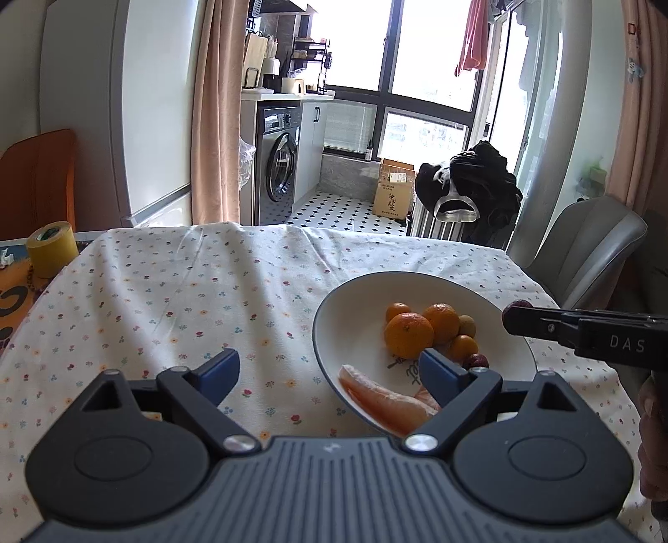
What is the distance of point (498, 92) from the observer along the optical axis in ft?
5.321

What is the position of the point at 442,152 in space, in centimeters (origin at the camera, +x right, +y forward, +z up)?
(100.1, 249.8, 113.3)

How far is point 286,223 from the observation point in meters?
2.129

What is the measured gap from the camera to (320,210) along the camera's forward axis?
2436 mm

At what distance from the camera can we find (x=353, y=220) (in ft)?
7.724

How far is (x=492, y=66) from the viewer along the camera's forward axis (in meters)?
1.617

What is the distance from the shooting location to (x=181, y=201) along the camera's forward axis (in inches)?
39.98

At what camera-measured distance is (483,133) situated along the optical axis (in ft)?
7.059

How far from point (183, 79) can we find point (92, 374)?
39.47 inches

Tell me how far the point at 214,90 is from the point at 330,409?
111.8 cm

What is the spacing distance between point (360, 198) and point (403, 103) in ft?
3.185

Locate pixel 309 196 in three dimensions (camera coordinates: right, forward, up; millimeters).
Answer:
(-179, 2632, 709)

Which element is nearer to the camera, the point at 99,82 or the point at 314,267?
the point at 314,267

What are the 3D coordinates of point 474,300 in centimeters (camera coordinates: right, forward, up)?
(15.5, 31.0, -2.4)

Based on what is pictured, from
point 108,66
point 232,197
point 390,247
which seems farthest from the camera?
point 232,197

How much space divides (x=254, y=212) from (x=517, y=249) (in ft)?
4.412

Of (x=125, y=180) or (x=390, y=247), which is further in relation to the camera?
(x=125, y=180)

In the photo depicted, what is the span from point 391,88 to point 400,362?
2.686 meters

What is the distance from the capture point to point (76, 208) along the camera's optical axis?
0.755m

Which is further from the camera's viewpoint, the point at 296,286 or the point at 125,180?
the point at 125,180

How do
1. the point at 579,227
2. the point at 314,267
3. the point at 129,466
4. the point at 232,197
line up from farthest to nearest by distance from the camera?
the point at 232,197, the point at 579,227, the point at 314,267, the point at 129,466

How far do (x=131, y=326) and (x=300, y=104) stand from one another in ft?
6.536

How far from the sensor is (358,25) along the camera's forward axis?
6.761 feet
